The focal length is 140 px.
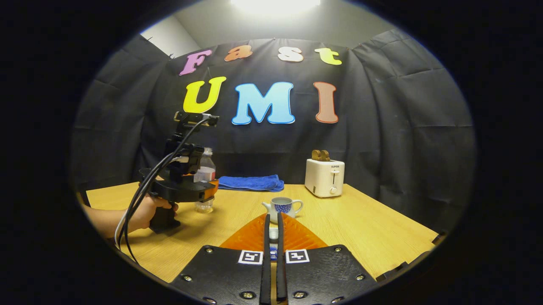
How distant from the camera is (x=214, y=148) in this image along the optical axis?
0.735 m

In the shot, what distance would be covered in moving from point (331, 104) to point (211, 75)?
83.5 centimetres

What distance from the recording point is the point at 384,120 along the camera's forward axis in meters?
0.571

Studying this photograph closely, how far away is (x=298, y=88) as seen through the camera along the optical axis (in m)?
0.703

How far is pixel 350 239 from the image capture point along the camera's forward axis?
0.210 metres

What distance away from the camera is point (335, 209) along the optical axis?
38.6 cm

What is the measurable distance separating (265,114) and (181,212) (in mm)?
649

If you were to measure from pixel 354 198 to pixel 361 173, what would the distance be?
28.3 centimetres

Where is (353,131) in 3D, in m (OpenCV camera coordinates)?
(0.489, -0.164, 0.695)

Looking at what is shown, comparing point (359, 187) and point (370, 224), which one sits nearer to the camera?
point (370, 224)

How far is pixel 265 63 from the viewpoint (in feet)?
2.346

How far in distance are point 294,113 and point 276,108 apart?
105mm

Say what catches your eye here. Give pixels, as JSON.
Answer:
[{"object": "bottle", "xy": [205, 178]}, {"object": "small teapot lid", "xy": [274, 234]}]

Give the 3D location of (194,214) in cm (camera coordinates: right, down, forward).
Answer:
(-23.1, 19.6, 31.9)

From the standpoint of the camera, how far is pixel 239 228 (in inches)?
11.13

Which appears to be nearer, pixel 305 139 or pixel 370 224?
pixel 370 224

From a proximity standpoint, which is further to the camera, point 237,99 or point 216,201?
point 237,99

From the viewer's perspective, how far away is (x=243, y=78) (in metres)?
0.716
